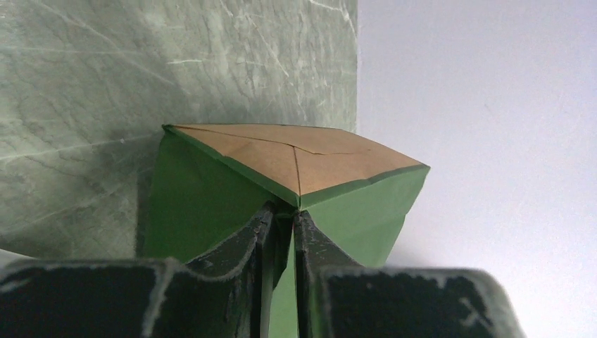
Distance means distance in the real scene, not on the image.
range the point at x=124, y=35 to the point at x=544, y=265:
0.748 m.
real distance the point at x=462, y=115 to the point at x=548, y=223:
0.252 m.
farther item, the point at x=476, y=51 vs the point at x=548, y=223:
The point at x=548, y=223.
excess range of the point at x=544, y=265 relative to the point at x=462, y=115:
0.087 m.
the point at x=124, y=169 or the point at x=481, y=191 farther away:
The point at x=481, y=191.
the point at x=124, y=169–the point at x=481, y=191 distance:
0.570 m.
